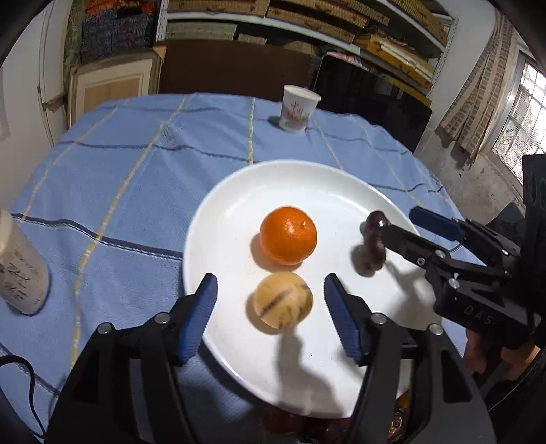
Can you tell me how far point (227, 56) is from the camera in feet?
2.73

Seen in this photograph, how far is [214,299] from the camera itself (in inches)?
4.28

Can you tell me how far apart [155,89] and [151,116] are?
0.81 m

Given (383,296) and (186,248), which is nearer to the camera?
(186,248)

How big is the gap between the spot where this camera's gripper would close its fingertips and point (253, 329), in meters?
0.04

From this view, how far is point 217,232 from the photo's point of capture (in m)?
0.17

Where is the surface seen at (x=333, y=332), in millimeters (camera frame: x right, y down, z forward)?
(51, 87, 149)

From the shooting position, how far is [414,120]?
1.15 m

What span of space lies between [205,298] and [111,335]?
0.05 meters

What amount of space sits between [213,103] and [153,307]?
1.356 feet

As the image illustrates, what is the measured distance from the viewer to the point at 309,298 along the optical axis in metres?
0.13

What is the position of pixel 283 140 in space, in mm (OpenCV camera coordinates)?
(24, -150, 351)

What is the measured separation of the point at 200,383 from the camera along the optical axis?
4.30 inches

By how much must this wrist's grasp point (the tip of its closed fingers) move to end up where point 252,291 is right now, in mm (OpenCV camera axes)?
(-13, 16, 26)

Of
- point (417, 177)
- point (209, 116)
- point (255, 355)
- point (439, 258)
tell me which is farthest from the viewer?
point (417, 177)

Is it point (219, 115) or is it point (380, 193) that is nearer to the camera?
point (380, 193)

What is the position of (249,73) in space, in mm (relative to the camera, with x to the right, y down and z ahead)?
(-113, -827, 926)

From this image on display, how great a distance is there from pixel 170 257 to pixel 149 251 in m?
0.02

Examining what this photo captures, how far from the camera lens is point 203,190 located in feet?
0.73

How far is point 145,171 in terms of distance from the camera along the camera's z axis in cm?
22.3

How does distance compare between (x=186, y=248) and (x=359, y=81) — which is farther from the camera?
(x=359, y=81)

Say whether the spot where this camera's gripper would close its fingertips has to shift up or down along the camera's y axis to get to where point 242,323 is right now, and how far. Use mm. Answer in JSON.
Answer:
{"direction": "down", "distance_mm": 34}

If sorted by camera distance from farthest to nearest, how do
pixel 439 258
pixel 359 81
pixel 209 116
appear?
1. pixel 359 81
2. pixel 209 116
3. pixel 439 258

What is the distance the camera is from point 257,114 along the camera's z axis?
402 mm

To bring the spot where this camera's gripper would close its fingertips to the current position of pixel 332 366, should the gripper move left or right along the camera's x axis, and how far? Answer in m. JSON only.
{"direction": "right", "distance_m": 0.048}

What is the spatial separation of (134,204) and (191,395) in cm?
18.8

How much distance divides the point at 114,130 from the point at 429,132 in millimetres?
1913
